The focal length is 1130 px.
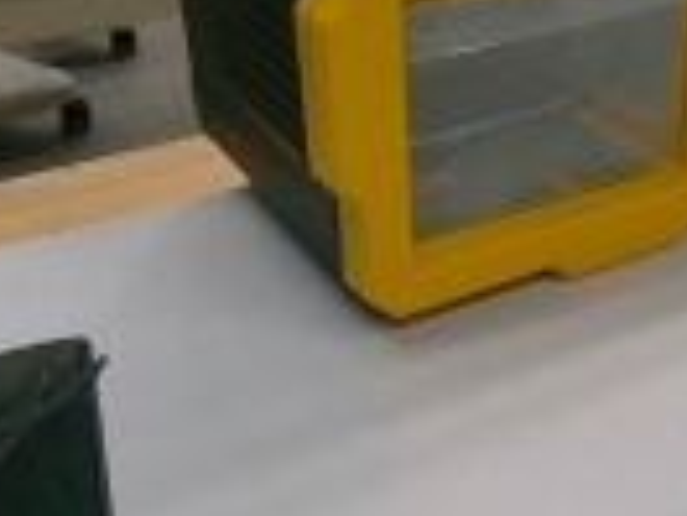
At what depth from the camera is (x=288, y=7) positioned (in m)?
0.338

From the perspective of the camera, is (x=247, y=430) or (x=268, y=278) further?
(x=268, y=278)

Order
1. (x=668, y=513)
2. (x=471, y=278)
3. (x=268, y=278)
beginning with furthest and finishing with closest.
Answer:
(x=268, y=278) → (x=471, y=278) → (x=668, y=513)

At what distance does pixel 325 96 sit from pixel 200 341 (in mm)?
100

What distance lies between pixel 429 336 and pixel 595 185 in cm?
8.3

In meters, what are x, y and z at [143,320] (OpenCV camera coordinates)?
(-0.064, 0.021, 0.388)

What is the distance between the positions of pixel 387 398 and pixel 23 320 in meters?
0.131

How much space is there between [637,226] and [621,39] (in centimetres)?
6.6

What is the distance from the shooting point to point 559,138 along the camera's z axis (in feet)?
1.235

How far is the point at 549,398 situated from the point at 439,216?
0.072 meters

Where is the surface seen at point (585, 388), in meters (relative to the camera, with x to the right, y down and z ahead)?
(0.074, 0.040, 0.337)

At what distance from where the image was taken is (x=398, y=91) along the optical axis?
322mm

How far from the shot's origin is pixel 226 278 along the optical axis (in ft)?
1.328

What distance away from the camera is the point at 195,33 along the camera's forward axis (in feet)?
1.418

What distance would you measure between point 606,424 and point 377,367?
74 millimetres

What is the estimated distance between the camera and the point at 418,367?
1.158 ft

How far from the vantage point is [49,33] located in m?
1.487

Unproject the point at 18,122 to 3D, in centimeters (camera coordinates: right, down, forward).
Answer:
(-54.4, -22.9, 205.8)

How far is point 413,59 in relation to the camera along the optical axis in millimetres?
322

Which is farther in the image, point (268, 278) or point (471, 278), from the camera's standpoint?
point (268, 278)

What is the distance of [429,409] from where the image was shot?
336 mm

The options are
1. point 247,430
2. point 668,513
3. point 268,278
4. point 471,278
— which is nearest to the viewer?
point 668,513
